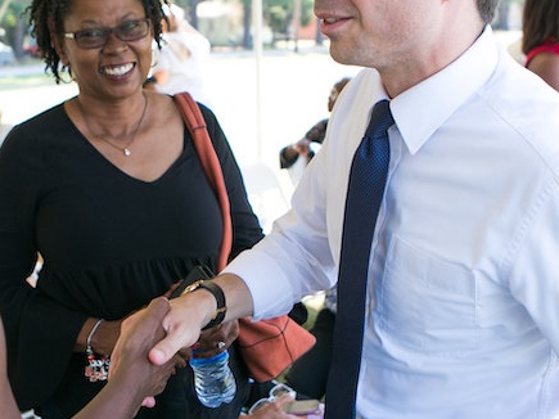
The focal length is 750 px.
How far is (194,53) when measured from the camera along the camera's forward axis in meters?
7.20

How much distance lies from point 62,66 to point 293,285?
1.14 metres

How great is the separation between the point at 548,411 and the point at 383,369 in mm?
294

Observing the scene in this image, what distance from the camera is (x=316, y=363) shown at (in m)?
1.80

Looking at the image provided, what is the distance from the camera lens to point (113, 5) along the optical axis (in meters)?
2.08

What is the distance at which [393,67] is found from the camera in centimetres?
149

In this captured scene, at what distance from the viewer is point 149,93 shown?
89.7 inches

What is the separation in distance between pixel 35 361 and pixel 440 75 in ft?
4.12

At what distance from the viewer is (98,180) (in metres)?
1.96

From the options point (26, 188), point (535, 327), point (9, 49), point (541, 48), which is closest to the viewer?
point (535, 327)

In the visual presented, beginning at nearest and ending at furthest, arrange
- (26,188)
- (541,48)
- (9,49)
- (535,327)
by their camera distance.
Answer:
(535,327), (26,188), (541,48), (9,49)

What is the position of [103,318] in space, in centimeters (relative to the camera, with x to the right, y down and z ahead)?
(-48, 29, 200)

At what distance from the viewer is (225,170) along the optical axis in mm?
2250

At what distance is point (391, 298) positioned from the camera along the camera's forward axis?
1488mm

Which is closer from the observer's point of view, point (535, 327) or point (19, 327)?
point (535, 327)

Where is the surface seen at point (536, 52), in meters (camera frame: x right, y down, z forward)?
(1.20, -0.75, 3.78)

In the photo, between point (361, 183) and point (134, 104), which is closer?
point (361, 183)

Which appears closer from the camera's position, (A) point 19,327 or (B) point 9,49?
(A) point 19,327

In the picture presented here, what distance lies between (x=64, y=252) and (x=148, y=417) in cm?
49

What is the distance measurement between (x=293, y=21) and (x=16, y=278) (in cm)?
4734

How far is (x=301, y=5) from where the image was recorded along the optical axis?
47941mm

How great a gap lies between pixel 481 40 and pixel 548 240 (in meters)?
0.44

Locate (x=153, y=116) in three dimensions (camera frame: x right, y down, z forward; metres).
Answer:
(-0.37, -0.27, 2.17)
